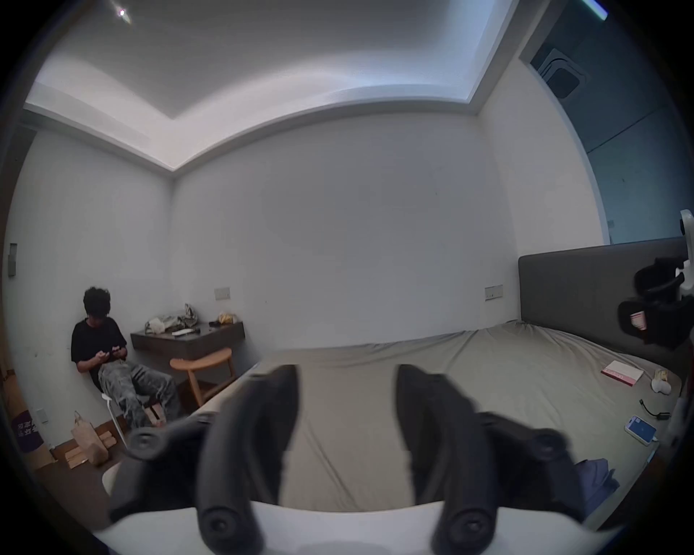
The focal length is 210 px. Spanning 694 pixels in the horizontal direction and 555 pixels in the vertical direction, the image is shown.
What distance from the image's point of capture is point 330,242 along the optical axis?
1.443 metres

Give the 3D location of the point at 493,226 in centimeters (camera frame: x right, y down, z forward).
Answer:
(112.6, -40.5, 129.4)

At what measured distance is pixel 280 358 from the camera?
1304 millimetres

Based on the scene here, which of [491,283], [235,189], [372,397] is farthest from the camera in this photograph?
[235,189]

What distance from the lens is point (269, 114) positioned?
1.372m

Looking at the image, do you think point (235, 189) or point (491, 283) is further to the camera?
point (235, 189)

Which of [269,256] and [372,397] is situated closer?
[372,397]

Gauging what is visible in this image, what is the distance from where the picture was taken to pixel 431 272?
136.2cm

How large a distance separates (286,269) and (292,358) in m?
0.641

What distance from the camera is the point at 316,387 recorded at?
886 mm

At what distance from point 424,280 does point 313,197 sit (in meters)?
1.010

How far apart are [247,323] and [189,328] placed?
0.485 m

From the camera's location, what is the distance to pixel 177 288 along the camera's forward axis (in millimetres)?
1635

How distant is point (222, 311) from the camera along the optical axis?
5.133ft

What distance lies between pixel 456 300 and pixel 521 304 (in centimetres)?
58.7

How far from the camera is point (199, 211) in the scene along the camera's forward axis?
159.2 cm

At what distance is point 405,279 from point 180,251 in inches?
83.28

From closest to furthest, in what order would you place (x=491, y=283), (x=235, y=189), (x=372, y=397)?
(x=372, y=397), (x=491, y=283), (x=235, y=189)

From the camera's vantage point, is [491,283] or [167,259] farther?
[167,259]

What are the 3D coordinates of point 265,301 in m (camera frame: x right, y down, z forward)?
(-0.633, 0.180, 1.510)

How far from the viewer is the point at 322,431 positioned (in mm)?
567

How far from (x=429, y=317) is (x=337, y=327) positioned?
658 millimetres

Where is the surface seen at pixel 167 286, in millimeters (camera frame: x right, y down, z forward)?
(-1870, 83, 1605)
